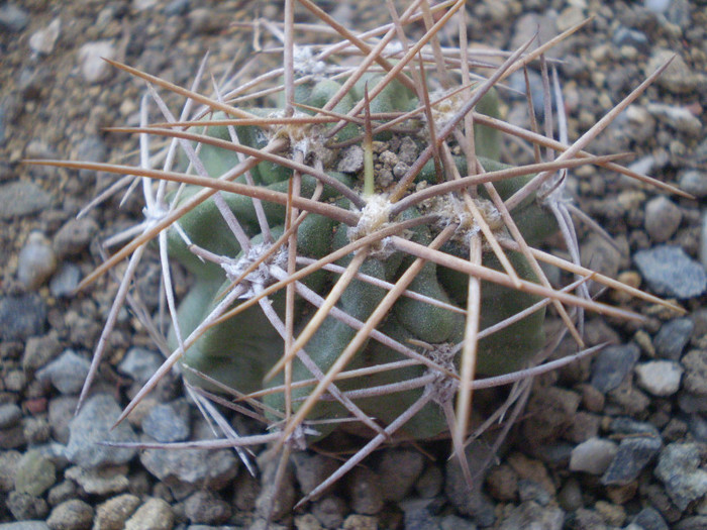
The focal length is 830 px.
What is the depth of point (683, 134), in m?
0.157
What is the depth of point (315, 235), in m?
0.109
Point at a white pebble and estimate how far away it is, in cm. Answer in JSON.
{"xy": [35, 261], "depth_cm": 14.9}
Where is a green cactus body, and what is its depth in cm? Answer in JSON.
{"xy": [320, 238], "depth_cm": 10.9}
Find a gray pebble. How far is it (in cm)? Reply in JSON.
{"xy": [192, 465], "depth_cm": 13.2}
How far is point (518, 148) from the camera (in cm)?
16.0
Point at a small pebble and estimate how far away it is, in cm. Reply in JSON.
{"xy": [99, 432], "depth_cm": 13.6}
